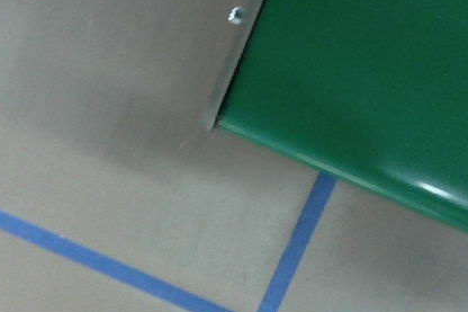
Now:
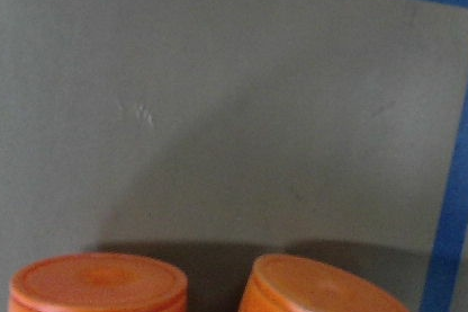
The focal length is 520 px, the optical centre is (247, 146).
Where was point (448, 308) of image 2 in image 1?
out of view
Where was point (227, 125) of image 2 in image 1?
out of view
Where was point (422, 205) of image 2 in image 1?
out of view
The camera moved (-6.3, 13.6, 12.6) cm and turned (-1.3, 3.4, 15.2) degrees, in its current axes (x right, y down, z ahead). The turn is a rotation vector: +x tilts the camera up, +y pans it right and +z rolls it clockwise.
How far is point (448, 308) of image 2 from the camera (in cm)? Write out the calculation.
In image 1: out of view, so can't triangulate
Estimated depth ≈ 17.1 cm
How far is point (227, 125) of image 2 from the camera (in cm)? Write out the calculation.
In image 1: out of view, so can't triangulate
Estimated depth ≈ 15.9 cm
